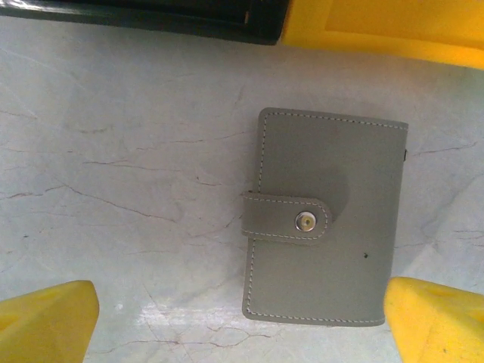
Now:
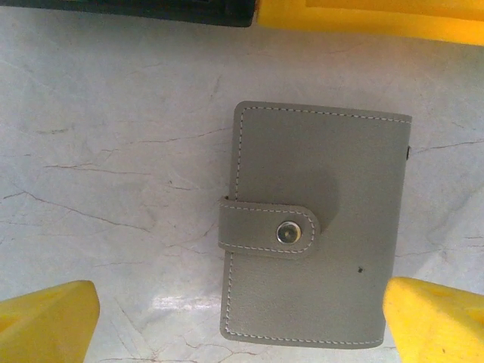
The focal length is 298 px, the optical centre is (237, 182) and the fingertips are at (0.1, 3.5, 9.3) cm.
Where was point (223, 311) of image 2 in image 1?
[245, 293]
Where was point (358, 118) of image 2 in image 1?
[364, 124]
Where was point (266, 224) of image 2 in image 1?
[286, 214]
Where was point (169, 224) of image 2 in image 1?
[195, 217]
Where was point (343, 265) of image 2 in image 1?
[351, 251]
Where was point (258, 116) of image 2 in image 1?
[279, 121]
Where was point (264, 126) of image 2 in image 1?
[284, 129]
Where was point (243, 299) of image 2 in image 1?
[264, 281]
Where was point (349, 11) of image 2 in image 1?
[360, 35]
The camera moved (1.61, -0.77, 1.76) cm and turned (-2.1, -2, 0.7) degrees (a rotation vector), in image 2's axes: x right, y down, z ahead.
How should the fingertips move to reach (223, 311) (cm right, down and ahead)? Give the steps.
In image 1: (245, 293)
Lens distortion: small
Corrected for the turn = (245, 293) rotated by (2.1, 2, -0.7) degrees = (257, 281)
Disparity in x = 257 − 223 = 34 px
Pixels from centre = 257 − 237 = 20 px
Depth = (focal length × move right − pixels from centre × move ahead) / disparity = (298 × 1.61 − 20 × 1.76) / 34 = (479.78 − 35.2) / 34 = 444.58 / 34 = 13.1 cm
Right of the camera = (x − centre x) × depth / focal length = (223 − 237) × 13.1 / 298 = -0.6 cm
Down from the camera = (y − centre y) × depth / focal length = (311 − 182) × 13.1 / 298 = 5.7 cm
Offset = (right, down, depth) − fingertips = (-0.6, 5.7, 13.1) − (0.1, 3.5, 9.3) = (-0.7, 2.2, 3.8) cm
Would the fingertips close on that exact spot? no
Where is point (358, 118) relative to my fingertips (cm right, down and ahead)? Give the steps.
In image 1: (364, 124)
Lens distortion: small
Corrected for the turn = (364, 124) rotated by (2.1, 2, -0.7) degrees = (377, 110)
Disparity in x = 377 − 358 = 19 px
Pixels from centre = 377 − 237 = 140 px
Depth = (focal length × move right − pixels from centre × move ahead) / disparity = (298 × 1.61 − 140 × 1.76) / 19 = (479.78 − 246.4) / 19 = 233.38 / 19 = 12.3 cm
Right of the camera = (x − centre x) × depth / focal length = (358 − 237) × 12.3 / 298 = 5.0 cm
Down from the camera = (y − centre y) × depth / focal length = (118 − 182) × 12.3 / 298 = -2.6 cm
Offset = (right, down, depth) − fingertips = (5.0, -2.6, 12.3) − (0.1, 3.5, 9.3) = (4.9, -6.1, 3.0) cm
Would the fingertips close on that exact spot? no
